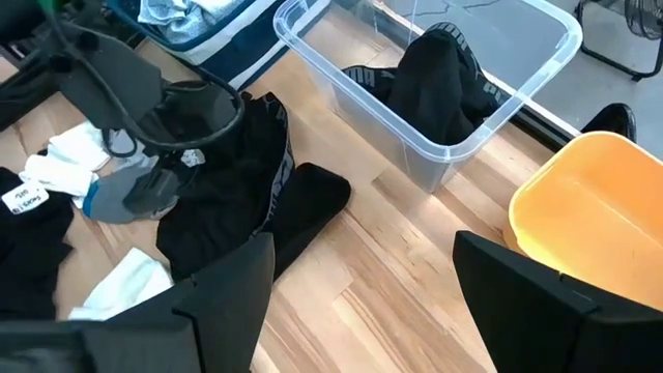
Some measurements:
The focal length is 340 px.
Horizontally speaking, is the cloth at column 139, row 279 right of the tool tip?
no
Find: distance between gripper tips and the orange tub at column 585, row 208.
376 mm
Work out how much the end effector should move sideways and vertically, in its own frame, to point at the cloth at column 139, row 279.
262 mm to the left, then 201 mm down
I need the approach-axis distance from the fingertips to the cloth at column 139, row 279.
256 mm
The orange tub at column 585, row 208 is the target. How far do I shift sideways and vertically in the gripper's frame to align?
267 mm to the right, then 99 mm down
